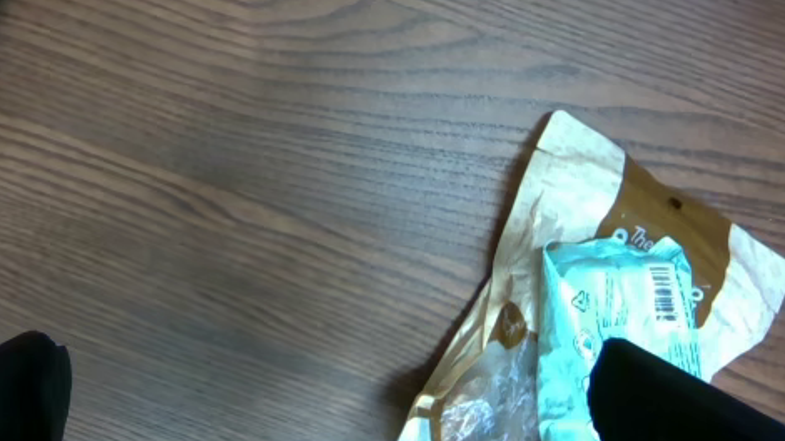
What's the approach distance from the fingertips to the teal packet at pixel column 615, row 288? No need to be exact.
Approximately 12 cm.
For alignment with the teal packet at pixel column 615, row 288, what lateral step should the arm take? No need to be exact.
Right 13 cm.
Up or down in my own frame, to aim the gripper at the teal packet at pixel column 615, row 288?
Down.
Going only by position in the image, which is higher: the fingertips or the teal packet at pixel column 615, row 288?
The teal packet at pixel column 615, row 288.
